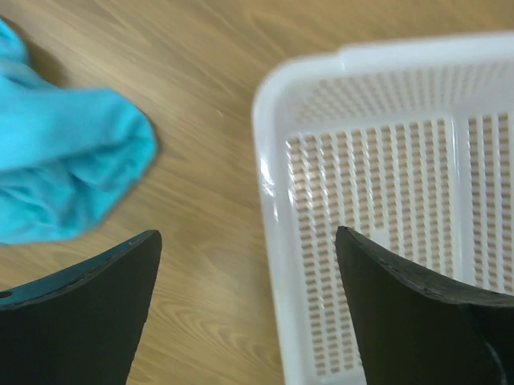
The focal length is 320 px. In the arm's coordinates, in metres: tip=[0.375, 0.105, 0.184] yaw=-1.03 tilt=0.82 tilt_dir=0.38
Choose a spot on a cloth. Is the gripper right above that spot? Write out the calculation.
Cloth: pixel (77, 146)
Spot straight below the gripper: (225, 204)
Gap right in the picture ≈ -0.109 m
Gap up in the picture ≈ 0.050 m
Picture right, in the arm's axes = (cos(yaw), sin(yaw)) = (cos(-1.03), sin(-1.03)) = (0.515, -0.857)
Picture up, in the arm's axes = (-sin(yaw), cos(yaw)) = (0.857, 0.515)
Move = gap right · picture right + gap up · picture up = -0.109 · (0.515, -0.857) + 0.050 · (0.857, 0.515) = (-0.013, 0.119) m
New position = tip + move = (0.375, 0.105) + (-0.013, 0.119) = (0.362, 0.224) m
Length of the move = √((-0.013)² + 0.119²) = 0.120 m
Lined up (within 0.02 m)? 0.120 ≥ 0.02, so no
